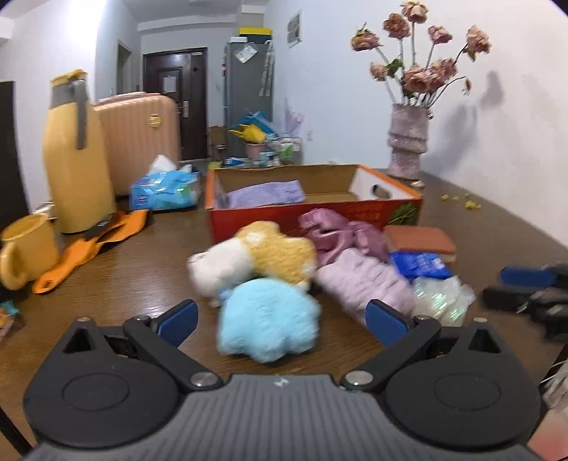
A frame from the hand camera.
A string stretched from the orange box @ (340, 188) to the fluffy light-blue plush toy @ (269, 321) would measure 44.4 cm.
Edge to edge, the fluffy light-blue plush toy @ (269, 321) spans 8.4 cm.
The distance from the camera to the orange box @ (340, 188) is 59.0 cm.
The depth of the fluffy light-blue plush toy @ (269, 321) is 21.0 cm.
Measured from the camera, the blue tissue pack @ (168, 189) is 47.6 cm away.
